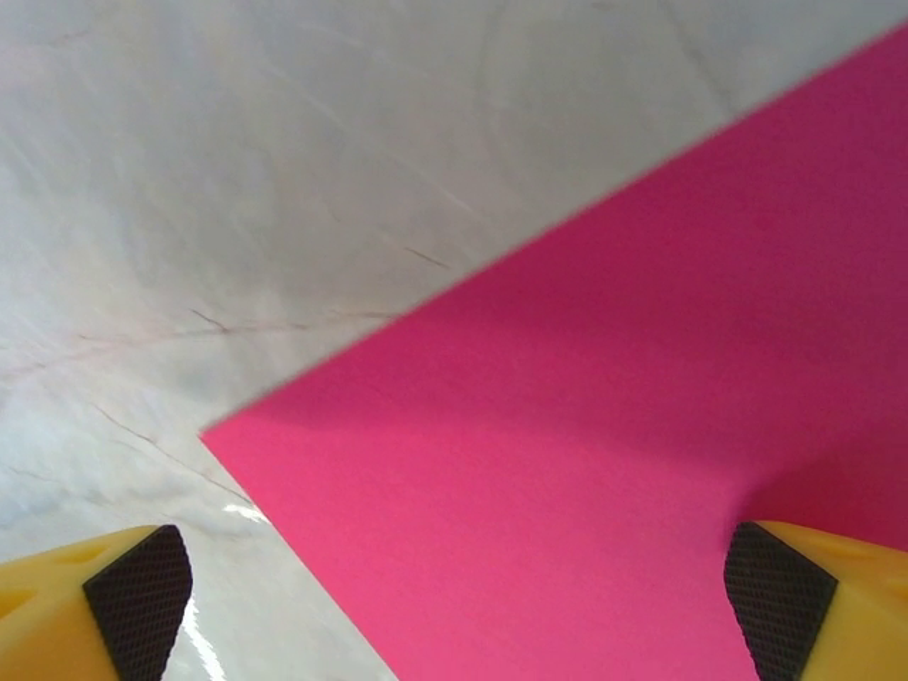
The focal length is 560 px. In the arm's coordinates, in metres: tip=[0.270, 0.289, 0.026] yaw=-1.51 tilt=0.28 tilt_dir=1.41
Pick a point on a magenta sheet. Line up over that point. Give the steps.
Magenta sheet: at (512, 481)
Where the gripper would land: (478, 494)
Offset right in the picture ≈ 0.006 m
Offset up in the picture ≈ 0.005 m
Picture right, in the arm's axes = (cos(yaw), sin(yaw)) = (cos(-1.51), sin(-1.51)) = (0.061, -0.998)
Picture up, in the arm's axes = (-sin(yaw), cos(yaw)) = (0.998, 0.061)
Move = offset right × picture right + offset up × picture up = 0.006 × (0.061, -0.998) + 0.005 × (0.998, 0.061) = (0.005, -0.006) m
New position = tip + move = (0.270, 0.289) + (0.005, -0.006) = (0.275, 0.283) m
Length of the move = √(0.005² + (-0.006)²) = 0.008 m
Lined up to begin with (within 0.02 m)? 0.008 < 0.02, so yes
